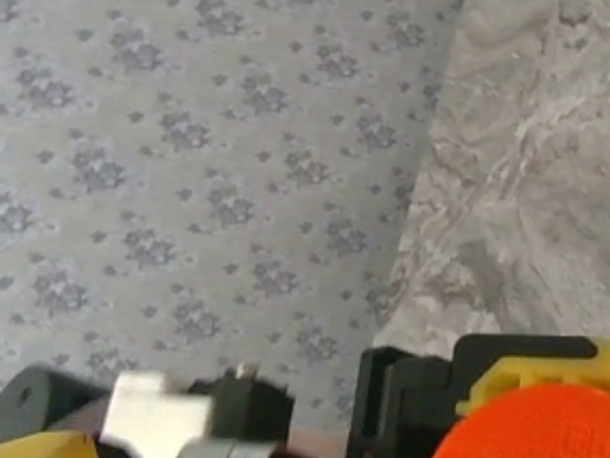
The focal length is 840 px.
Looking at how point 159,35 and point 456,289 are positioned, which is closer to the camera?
point 456,289

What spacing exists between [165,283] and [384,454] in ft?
2.03

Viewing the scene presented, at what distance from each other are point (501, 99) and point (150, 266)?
367mm

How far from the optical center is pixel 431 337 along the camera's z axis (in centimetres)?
74.8

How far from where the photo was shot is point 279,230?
0.87m

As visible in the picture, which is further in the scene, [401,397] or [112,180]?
[112,180]

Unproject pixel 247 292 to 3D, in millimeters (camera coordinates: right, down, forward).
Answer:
(-55, 62, 863)

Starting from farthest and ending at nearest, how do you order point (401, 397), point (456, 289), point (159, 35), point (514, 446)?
1. point (159, 35)
2. point (456, 289)
3. point (401, 397)
4. point (514, 446)

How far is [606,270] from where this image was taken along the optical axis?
55.7 cm

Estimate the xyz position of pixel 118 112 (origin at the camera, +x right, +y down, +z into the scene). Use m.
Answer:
(-0.171, -0.110, 0.802)

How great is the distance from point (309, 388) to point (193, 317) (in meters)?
0.15

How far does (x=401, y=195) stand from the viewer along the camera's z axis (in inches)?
35.76

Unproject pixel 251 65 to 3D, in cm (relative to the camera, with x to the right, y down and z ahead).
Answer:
(-5.2, -16.4, 83.8)

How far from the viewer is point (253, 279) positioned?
2.831ft

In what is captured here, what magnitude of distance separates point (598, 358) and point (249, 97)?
66.8 cm

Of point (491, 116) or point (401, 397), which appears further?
point (491, 116)

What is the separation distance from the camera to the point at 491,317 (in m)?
0.67

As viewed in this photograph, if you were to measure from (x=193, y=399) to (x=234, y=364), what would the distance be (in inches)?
26.25

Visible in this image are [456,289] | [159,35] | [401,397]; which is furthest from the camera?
[159,35]

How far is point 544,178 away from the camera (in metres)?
0.64

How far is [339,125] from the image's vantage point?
876 mm

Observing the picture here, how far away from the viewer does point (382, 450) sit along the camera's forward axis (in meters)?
0.24

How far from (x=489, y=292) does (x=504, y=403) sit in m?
0.55
